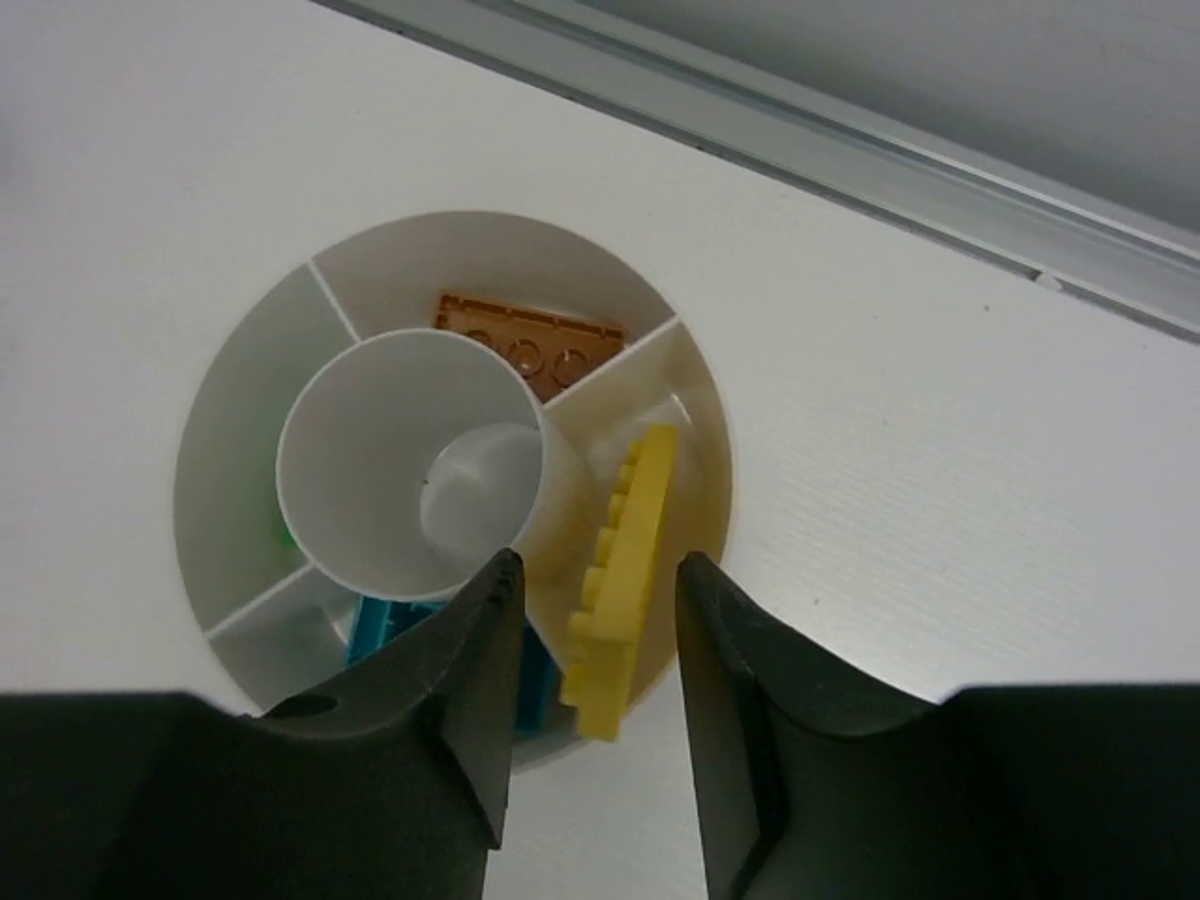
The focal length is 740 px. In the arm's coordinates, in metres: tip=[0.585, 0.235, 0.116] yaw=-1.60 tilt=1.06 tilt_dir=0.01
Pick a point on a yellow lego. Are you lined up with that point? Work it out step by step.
Yellow lego: at (606, 629)
Where the gripper would land if lowered straight down: (602, 572)
Gap right in the image ≈ 0.001 m
Gap up in the image ≈ -0.012 m
Image right, in the arm's axes = (cos(yaw), sin(yaw)) = (cos(-1.60), sin(-1.60)) = (-0.029, -1.000)
Image up, in the arm's axes = (-sin(yaw), cos(yaw)) = (1.000, -0.029)
Move = gap right × image right + gap up × image up = 0.001 × (-0.029, -1.000) + (-0.012) × (1.000, -0.029) = (-0.012, -0.001) m
New position = tip + move = (0.585, 0.235) + (-0.012, -0.001) = (0.573, 0.234) m
Length of the move = √((-0.012)² + (-0.001)²) = 0.012 m
Lined up (within 0.02 m)? 0.012 < 0.02, so yes
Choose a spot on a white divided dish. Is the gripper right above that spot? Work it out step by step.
White divided dish: at (272, 614)
Where the gripper would land if lowered straight down: (602, 572)
Gap right in the image ≈ -0.097 m
Gap up in the image ≈ -0.008 m
Image right, in the arm's axes = (cos(yaw), sin(yaw)) = (cos(-1.60), sin(-1.60)) = (-0.029, -1.000)
Image up, in the arm's axes = (-sin(yaw), cos(yaw)) = (1.000, -0.029)
Move = gap right × image right + gap up × image up = -0.097 × (-0.029, -1.000) + (-0.008) × (1.000, -0.029) = (-0.005, 0.097) m
New position = tip + move = (0.585, 0.235) + (-0.005, 0.097) = (0.580, 0.332) m
Length of the move = √((-0.005)² + 0.097²) = 0.097 m
Lined up (within 0.02 m)? 0.097 ≥ 0.02, so no
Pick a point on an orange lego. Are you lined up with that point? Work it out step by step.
Orange lego: at (552, 347)
Where the gripper would land if lowered straight down: (602, 572)
Gap right in the image ≈ -0.021 m
Gap up in the image ≈ 0.074 m
Image right, in the arm's axes = (cos(yaw), sin(yaw)) = (cos(-1.60), sin(-1.60)) = (-0.029, -1.000)
Image up, in the arm's axes = (-sin(yaw), cos(yaw)) = (1.000, -0.029)
Move = gap right × image right + gap up × image up = -0.021 × (-0.029, -1.000) + 0.074 × (1.000, -0.029) = (0.075, 0.019) m
New position = tip + move = (0.585, 0.235) + (0.075, 0.019) = (0.660, 0.254) m
Length of the move = √(0.075² + 0.019²) = 0.077 m
Lined up (within 0.02 m)? 0.077 ≥ 0.02, so no
